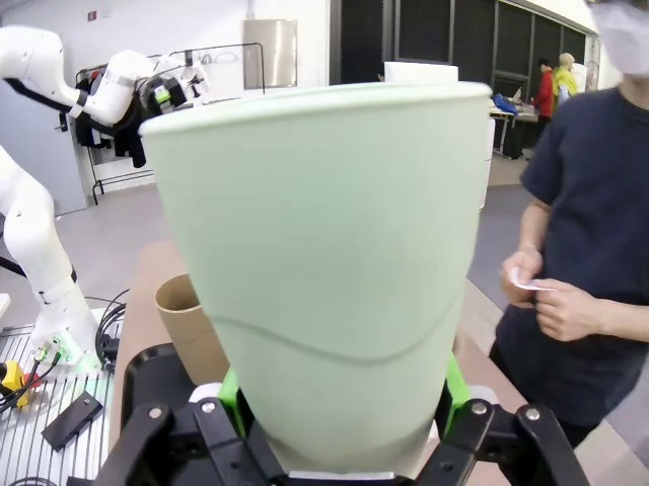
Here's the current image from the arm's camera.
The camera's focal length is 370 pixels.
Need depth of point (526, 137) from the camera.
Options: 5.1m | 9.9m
5.1m

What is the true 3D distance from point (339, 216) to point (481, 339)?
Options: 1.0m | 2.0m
2.0m

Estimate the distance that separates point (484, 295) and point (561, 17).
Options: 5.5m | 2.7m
5.5m

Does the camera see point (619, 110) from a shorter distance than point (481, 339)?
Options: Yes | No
Yes

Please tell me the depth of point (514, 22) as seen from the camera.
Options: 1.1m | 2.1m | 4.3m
4.3m

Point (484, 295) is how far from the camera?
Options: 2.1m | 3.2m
2.1m

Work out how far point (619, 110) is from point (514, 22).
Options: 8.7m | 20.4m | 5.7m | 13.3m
5.7m

